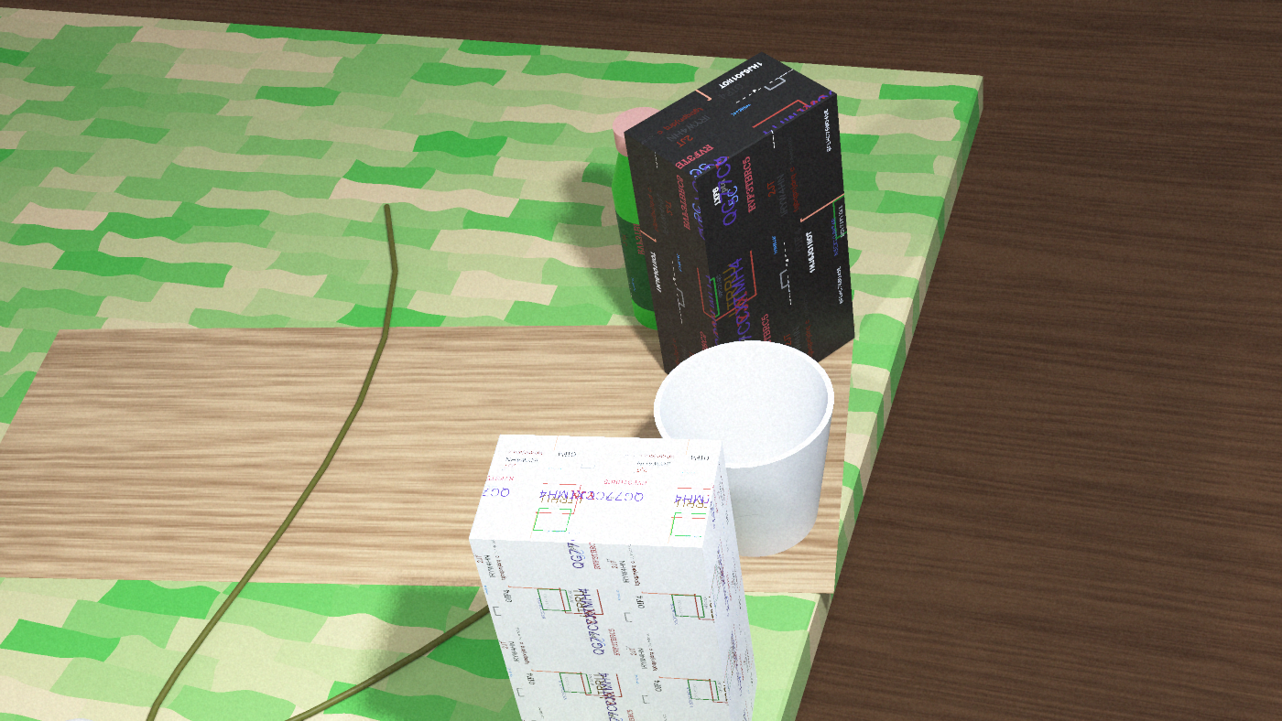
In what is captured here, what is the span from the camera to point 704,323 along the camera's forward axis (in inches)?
39.94

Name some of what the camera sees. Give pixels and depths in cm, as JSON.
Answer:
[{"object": "box", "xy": [744, 214], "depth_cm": 97.4}]

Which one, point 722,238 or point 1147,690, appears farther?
point 1147,690

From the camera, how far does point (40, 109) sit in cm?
138.5

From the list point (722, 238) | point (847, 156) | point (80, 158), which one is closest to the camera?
point (722, 238)

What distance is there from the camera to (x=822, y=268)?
1039 mm

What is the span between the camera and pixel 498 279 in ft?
3.848

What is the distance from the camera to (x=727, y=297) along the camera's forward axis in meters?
0.998

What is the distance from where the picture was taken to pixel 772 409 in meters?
0.997

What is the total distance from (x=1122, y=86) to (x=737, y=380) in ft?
4.667

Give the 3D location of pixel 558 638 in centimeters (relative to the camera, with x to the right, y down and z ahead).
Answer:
(-3.6, 12.1, 82.3)

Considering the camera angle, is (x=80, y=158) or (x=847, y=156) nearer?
(x=847, y=156)

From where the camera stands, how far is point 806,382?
97.1cm

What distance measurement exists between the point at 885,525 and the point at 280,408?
839 millimetres

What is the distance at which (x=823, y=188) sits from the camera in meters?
1.005

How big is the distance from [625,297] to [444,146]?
216 millimetres

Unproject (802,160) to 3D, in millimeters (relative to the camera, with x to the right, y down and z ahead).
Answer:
(84, -104, 983)

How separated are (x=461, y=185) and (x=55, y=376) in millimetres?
287
